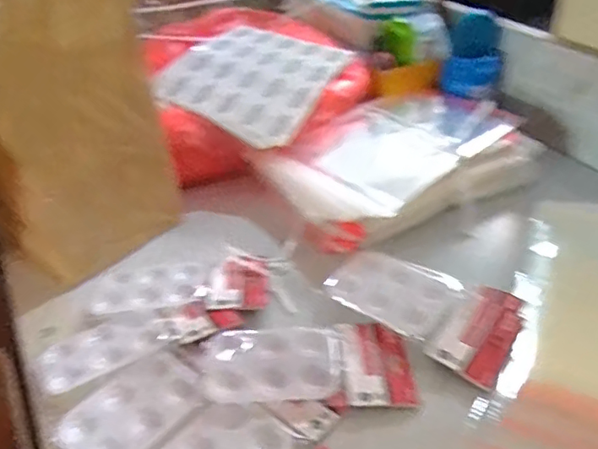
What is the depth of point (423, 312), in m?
0.587
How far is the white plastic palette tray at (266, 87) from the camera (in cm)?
80.6
